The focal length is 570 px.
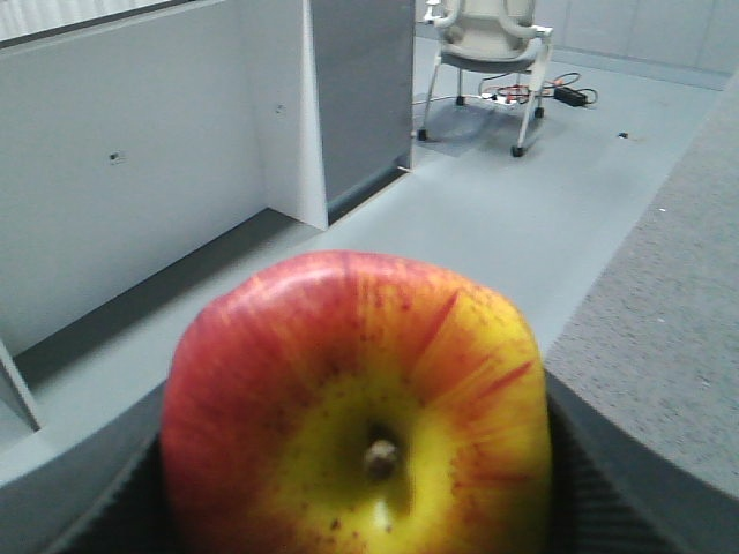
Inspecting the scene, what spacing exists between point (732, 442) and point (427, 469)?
475 mm

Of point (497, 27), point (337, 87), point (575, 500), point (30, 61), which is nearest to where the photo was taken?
point (575, 500)

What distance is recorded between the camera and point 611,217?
2.274 metres

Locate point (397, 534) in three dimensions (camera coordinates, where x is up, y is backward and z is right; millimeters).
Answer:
(-41, -86, 5)

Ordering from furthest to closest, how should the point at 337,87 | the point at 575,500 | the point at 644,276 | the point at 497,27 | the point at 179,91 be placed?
the point at 497,27 > the point at 337,87 > the point at 179,91 > the point at 644,276 > the point at 575,500

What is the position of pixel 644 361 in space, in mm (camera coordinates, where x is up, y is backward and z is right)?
(-95, -529, 256)

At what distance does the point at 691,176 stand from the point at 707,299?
296 millimetres

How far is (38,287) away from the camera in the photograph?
5.650ft

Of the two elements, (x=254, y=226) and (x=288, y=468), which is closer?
(x=288, y=468)

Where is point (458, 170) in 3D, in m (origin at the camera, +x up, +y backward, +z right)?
(0.408, -2.626, 0.420)

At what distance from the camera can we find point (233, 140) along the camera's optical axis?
2.122 meters

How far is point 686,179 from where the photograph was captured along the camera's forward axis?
81.5 cm

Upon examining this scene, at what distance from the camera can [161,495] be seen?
3.35 inches

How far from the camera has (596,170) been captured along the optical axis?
8.525ft

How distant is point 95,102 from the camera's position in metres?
1.658

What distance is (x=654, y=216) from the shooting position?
0.737m

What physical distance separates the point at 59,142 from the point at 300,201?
881 millimetres

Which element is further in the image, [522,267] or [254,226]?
[254,226]

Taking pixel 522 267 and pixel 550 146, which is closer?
pixel 522 267

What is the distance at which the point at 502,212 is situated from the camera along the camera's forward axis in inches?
91.43

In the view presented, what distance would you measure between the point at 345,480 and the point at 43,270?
189.0 cm

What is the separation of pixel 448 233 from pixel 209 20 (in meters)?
1.122
